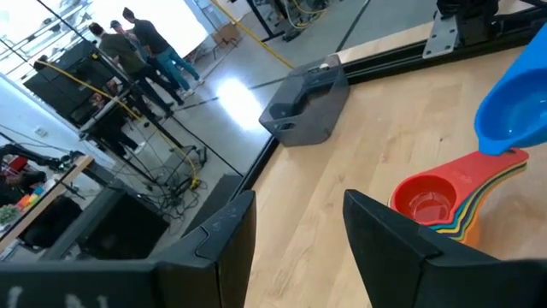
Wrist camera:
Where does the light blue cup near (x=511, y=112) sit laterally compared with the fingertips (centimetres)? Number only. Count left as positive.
-14.6
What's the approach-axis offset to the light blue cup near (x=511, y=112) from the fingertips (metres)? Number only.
0.084
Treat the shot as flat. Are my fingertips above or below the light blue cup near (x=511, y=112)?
below
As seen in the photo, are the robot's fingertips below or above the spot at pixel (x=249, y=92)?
below
